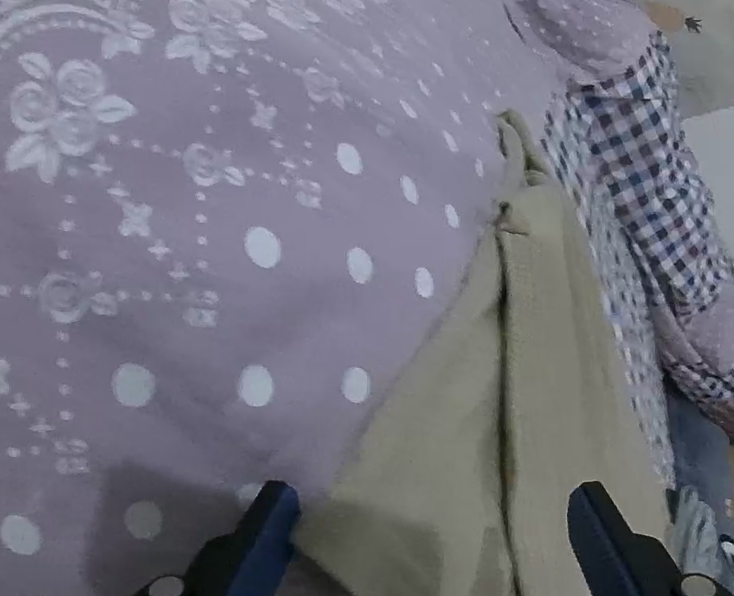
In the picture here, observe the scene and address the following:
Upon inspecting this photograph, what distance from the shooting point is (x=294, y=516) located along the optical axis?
10.4 centimetres

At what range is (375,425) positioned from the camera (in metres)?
0.128

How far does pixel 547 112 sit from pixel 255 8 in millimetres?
572

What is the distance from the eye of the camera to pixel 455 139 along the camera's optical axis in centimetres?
18.9

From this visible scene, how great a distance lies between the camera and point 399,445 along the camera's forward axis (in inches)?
5.23

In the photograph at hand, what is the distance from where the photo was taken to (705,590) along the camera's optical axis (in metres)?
0.057

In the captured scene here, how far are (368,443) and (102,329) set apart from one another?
0.074m

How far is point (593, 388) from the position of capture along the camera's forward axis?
0.278 m

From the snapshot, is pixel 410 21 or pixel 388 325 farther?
pixel 410 21

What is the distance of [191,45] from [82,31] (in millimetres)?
27

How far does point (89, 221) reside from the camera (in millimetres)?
81

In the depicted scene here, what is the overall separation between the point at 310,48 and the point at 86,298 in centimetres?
9.3

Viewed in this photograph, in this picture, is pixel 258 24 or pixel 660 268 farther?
pixel 660 268

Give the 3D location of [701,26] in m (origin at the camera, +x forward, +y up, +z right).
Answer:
(0.951, 0.790, 0.860)

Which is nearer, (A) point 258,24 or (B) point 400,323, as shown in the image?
(A) point 258,24

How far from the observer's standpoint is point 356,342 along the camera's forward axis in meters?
0.127

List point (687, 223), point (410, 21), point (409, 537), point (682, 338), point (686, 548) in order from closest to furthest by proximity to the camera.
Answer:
point (409, 537), point (410, 21), point (686, 548), point (687, 223), point (682, 338)

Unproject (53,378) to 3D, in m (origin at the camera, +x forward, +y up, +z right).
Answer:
(0.075, -0.012, -0.057)

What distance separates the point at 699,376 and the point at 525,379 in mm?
1242

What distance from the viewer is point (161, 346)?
9.0 cm

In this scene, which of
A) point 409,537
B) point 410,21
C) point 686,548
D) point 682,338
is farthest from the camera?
point 682,338

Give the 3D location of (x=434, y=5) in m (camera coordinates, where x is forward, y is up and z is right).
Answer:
(0.327, 0.228, 0.044)
